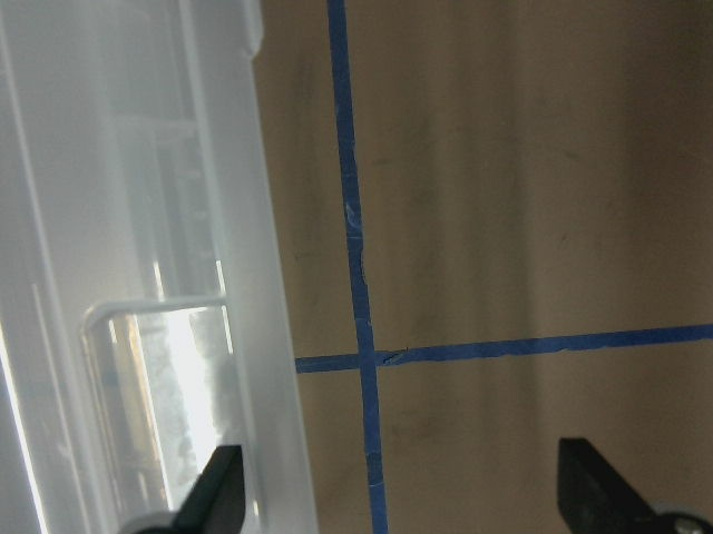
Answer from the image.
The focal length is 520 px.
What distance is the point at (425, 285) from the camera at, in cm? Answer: 31.9 centimeters
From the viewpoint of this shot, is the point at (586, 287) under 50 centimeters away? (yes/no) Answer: yes
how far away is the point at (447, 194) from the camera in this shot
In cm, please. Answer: 31.0 centimeters
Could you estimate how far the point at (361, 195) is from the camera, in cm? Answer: 31.1 centimeters
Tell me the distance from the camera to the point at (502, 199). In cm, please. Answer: 31.1 centimeters
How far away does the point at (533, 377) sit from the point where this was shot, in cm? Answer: 32.8 centimeters
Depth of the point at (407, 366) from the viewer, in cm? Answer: 32.7 centimeters
